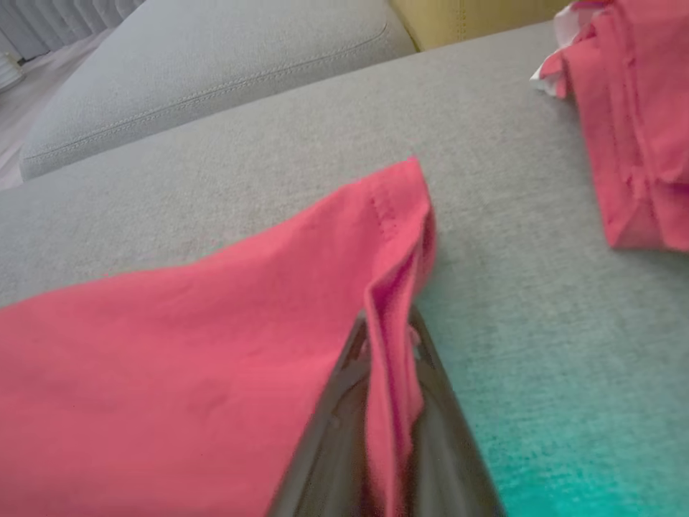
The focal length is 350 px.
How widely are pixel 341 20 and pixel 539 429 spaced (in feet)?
1.662

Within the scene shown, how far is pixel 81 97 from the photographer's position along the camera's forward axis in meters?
0.501

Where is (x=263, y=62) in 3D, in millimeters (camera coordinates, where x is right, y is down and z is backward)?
(-93, -229, -443)

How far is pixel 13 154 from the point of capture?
1.651 meters

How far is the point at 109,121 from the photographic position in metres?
0.469

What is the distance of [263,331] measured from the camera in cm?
11.1

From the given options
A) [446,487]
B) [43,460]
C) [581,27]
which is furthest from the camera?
[581,27]

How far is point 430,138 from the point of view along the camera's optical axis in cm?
16.9

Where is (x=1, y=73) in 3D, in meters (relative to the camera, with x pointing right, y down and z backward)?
(-2.316, -1.251, -2.615)

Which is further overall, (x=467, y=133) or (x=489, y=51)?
(x=489, y=51)

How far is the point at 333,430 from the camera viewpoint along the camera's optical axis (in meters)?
0.065

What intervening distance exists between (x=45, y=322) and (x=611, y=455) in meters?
0.185

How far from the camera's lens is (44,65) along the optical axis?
2864 millimetres

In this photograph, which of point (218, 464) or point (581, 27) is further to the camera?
point (581, 27)

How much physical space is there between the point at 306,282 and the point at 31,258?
0.176 m

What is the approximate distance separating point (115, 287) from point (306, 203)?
7.8 cm

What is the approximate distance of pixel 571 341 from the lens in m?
0.090

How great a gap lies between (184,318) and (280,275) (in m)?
0.036

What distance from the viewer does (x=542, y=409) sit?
0.082m

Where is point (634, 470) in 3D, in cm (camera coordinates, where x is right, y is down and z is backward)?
(6.6, 4.8, -6.9)

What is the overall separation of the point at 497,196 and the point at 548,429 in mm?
85

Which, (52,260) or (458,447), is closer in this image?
(458,447)

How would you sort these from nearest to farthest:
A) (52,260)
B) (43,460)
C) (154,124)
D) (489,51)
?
(43,460) < (52,260) < (489,51) < (154,124)
